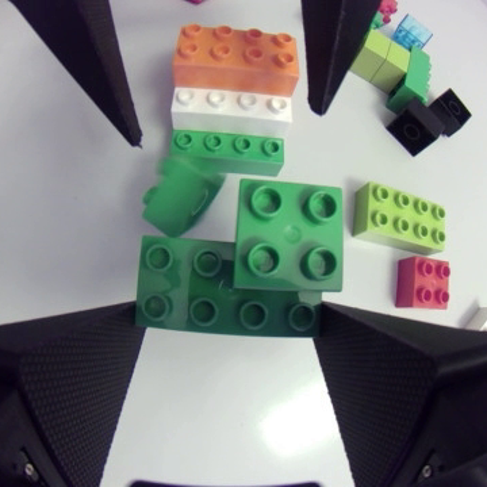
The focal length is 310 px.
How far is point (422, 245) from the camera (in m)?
0.164
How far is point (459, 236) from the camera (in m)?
0.190
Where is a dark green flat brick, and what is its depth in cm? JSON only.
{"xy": [204, 298], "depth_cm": 10.6}
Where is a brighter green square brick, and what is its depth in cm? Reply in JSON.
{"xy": [288, 237], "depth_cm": 9.4}
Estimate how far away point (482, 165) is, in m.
0.210
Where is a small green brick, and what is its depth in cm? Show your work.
Position in the image: (177, 196)
Opposite edges: (157, 183), (205, 211)
Apparent size = √((205 − 157)² + (211 − 183)²) = 56 px
Physical size ≈ 2.4 cm
Distance from the camera = focal length × physical size ÷ apparent size = 310 × 2.4 ÷ 56 = 13.3 cm
